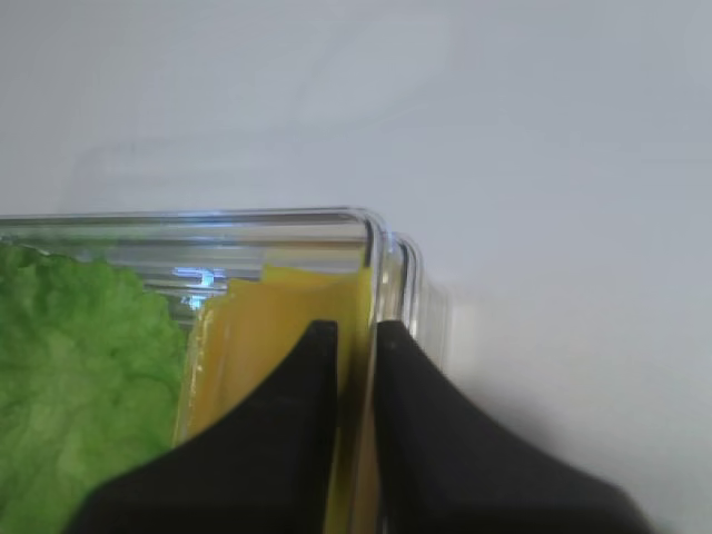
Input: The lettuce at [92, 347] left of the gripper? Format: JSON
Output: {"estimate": true}
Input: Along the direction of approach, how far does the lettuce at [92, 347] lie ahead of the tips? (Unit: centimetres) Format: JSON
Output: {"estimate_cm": 8.1}
